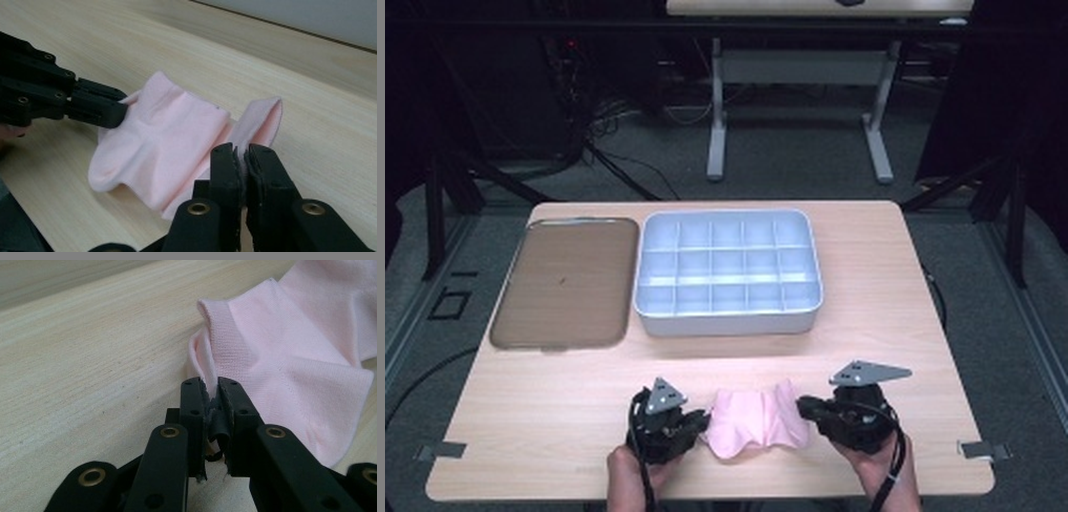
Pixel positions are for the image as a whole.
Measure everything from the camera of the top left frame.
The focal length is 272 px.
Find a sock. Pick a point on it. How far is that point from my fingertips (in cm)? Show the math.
Where the fingertips would meet: at (238, 165), depth ≈ 11.2 cm
Sock: at (159, 142), depth ≈ 19.1 cm
Forward = object depth - fingertip depth = 19.1 - 11.2 = 7.9 cm
Right of the fingertips ≈ -4.9 cm
Down from the fingertips ≈ -1.1 cm
Total distance = √(forward² + right² + down²) = √(7.9² + (-4.9)² + (-1.1)²) = 9.4 cm
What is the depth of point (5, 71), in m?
0.189
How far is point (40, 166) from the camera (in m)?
0.228
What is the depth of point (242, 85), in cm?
22.3
